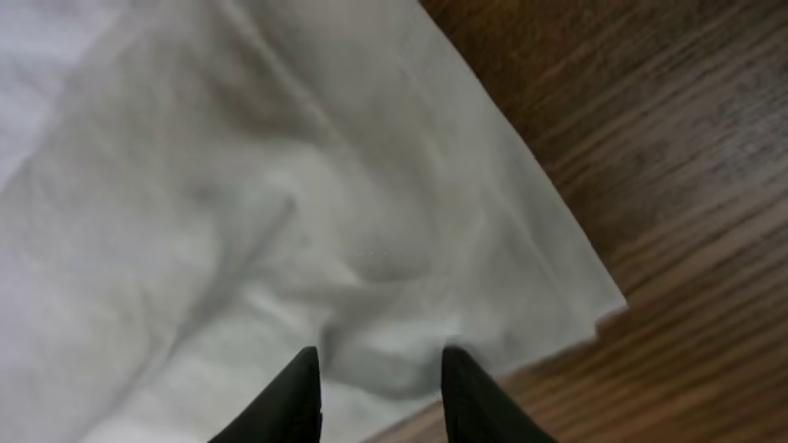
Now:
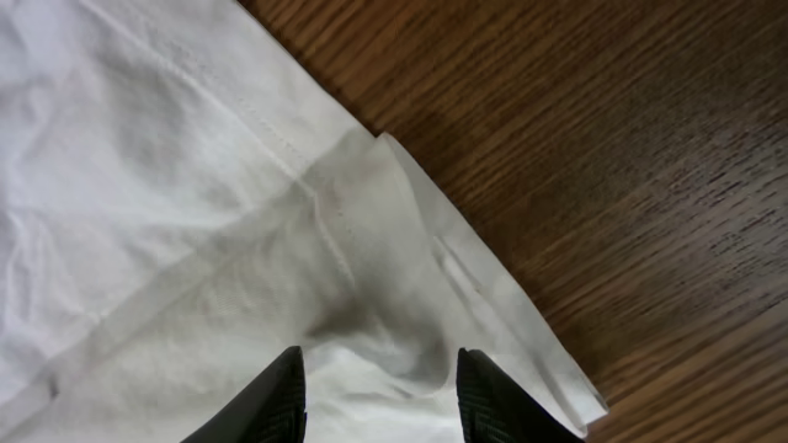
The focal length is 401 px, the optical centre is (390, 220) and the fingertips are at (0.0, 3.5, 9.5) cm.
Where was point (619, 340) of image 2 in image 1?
[638, 211]
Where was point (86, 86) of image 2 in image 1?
out of view
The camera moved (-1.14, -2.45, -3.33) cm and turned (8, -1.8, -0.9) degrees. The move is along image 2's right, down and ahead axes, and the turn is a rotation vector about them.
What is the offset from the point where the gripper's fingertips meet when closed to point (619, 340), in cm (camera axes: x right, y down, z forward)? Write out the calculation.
Match in image 1: (638, 211)
Lens distortion: small
Without the rotation = (638, 211) rotated by (-8, 1.8, 0.9) degrees = (657, 272)
Disparity in y = 272 - 340 = -68 px
Pixels from centre = 272 - 220 = 52 px
Depth = (focal length · move down - pixels from centre · move ahead) / disparity = (401 · (-2.45) - 52 · (-3.33)) / (-68) = (-982.45 - (-173.16)) / (-68) = -809.29 / (-68) = 11.9 cm
Right of the camera = (x - centre x) · depth / focal length = (619 - 390) · 11.9 / 401 = 6.8 cm
Down from the camera = (y - centre y) · depth / focal length = (340 - 220) · 11.9 / 401 = 3.6 cm
Offset = (right, down, depth) - fingertips = (6.8, 3.6, 11.9) - (0.0, 3.5, 9.5) = (6.8, 0.1, 2.4) cm
If I closed now, would that point be between the fingertips? no
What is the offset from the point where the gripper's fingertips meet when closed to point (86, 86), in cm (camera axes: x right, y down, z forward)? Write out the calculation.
Match in image 1: out of view, so can't triangulate
Depth by eye ≈ 11.9 cm
Right of the camera = (x - centre x) · depth / focal length = (86 - 390) · 11.9 / 401 = -9.0 cm
Down from the camera = (y - centre y) · depth / focal length = (86 - 220) · 11.9 / 401 = -4.0 cm
Offset = (right, down, depth) - fingertips = (-9.0, -4.0, 11.9) - (0.0, 3.5, 9.5) = (-9.0, -7.5, 2.4) cm
If I closed now, would that point be between the fingertips? no
